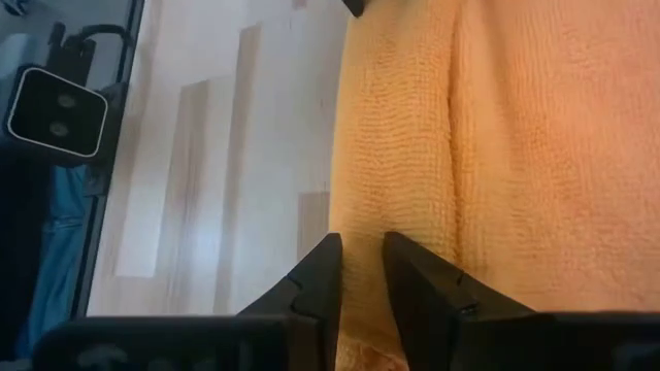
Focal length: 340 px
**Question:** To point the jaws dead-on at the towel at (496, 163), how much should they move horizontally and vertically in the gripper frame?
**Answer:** 4.3 cm right / 2.5 cm up

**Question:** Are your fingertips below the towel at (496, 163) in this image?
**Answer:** yes

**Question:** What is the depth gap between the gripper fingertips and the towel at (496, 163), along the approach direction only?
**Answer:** 0.8 cm

